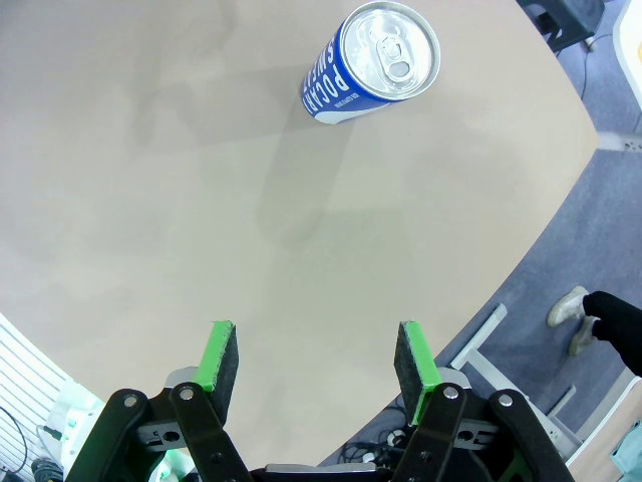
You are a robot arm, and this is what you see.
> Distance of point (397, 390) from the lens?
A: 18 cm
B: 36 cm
B: 36 cm
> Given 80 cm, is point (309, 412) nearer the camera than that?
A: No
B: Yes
B: Yes
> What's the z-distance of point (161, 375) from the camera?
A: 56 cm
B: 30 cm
B: 30 cm
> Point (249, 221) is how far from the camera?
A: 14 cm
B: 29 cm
B: 29 cm
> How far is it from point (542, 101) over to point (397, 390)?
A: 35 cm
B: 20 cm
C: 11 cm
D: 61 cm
A: 35 cm
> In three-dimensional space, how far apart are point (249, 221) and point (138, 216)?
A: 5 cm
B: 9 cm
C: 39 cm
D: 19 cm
B: 9 cm
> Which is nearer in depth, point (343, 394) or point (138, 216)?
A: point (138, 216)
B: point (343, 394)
A: point (138, 216)
